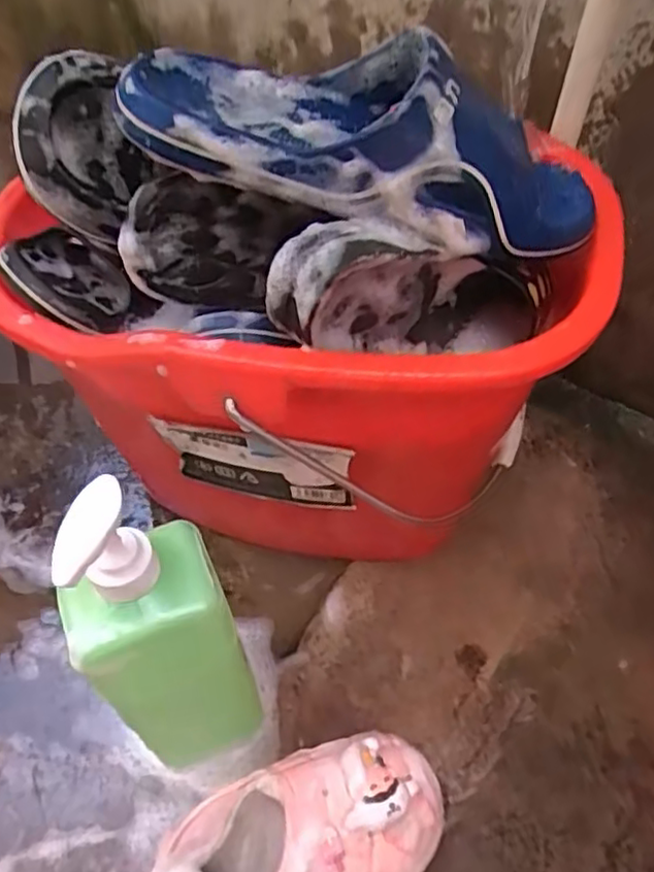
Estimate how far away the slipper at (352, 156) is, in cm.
37.8
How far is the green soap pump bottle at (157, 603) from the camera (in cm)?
42.4
